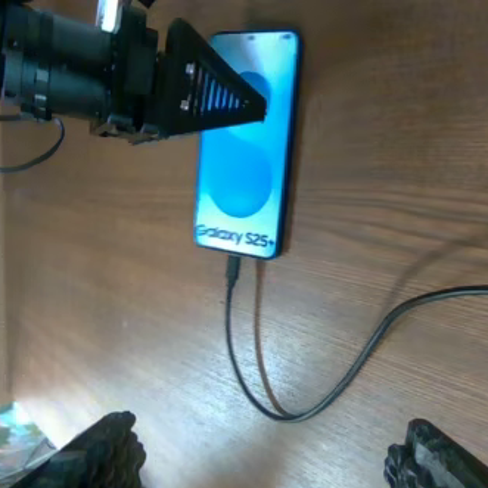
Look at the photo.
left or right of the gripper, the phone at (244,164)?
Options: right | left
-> left
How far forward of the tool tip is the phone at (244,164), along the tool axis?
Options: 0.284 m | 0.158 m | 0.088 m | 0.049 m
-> 0.284 m
